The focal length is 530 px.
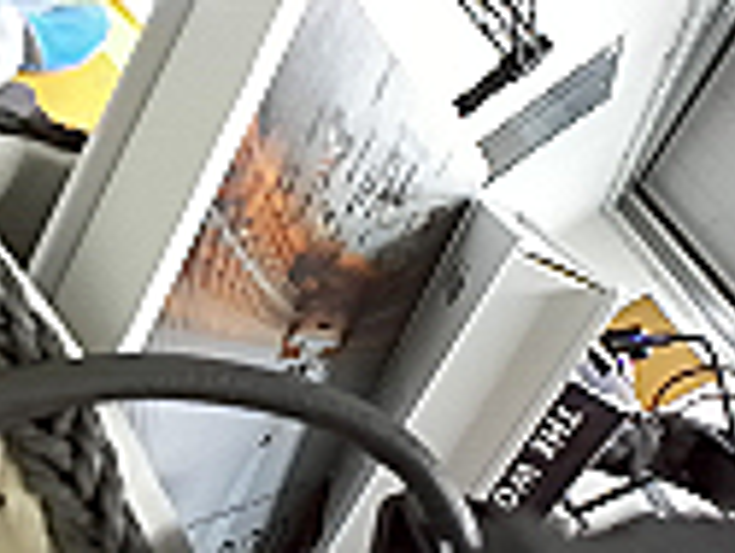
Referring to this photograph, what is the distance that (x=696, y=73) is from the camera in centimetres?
216.7

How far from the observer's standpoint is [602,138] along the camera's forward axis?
2494 millimetres

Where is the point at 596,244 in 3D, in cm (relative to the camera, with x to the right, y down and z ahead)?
(163.9, -23.0, 392.1)

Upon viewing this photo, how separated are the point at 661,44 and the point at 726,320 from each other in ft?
7.883

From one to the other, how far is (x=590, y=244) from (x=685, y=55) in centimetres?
206.7

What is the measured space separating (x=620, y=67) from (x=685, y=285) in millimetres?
2379

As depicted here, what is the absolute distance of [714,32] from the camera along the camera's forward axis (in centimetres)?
188.8

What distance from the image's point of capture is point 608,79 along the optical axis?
1882 millimetres

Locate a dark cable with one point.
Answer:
[208,385]

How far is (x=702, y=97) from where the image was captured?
8.645 feet

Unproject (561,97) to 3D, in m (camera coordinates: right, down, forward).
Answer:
(0.626, -0.582, 1.777)

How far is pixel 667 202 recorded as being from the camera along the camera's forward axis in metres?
3.733

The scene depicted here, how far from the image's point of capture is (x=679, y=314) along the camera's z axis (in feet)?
12.028

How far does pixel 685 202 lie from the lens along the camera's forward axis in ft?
11.468
